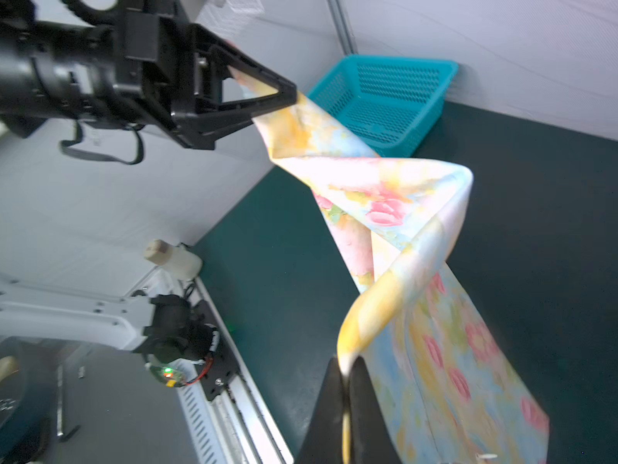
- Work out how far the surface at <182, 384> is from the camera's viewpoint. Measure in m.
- 0.533m
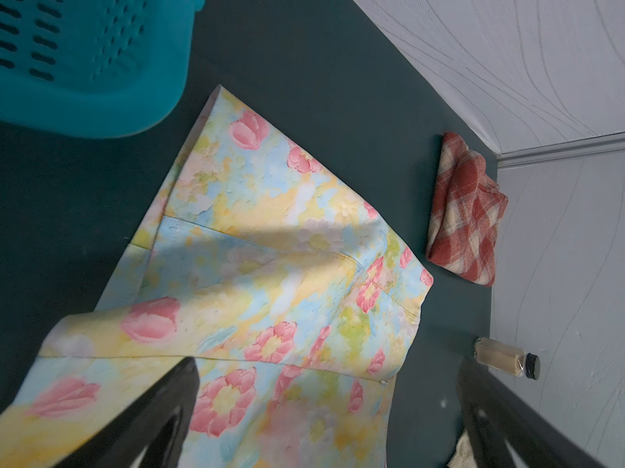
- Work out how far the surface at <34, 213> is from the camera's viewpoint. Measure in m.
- 0.161m
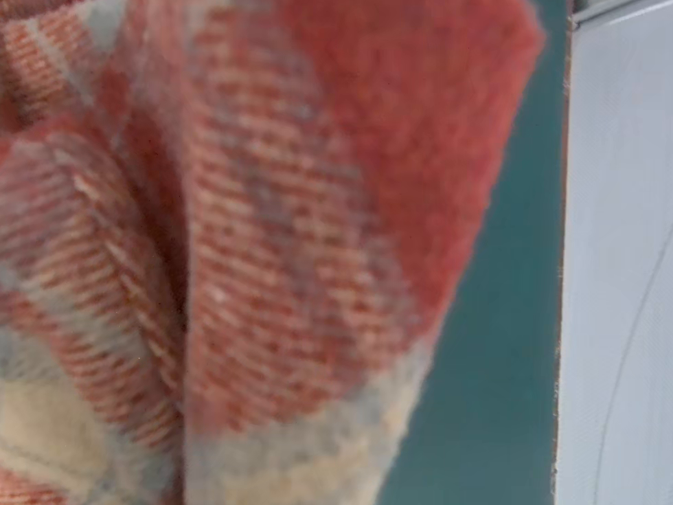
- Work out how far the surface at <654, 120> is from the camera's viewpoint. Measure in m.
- 0.274m
